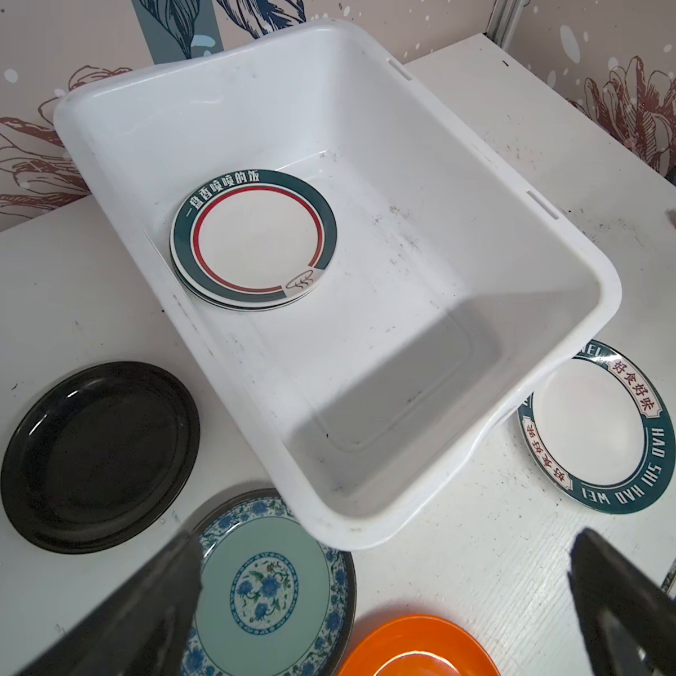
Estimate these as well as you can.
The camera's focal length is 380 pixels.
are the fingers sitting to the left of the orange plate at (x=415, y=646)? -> yes
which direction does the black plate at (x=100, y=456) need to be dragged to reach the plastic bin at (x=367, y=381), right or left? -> right
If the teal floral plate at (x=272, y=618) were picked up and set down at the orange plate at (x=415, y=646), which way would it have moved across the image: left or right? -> right
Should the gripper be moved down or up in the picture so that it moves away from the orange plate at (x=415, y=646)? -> up
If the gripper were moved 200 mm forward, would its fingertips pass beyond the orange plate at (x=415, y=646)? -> yes
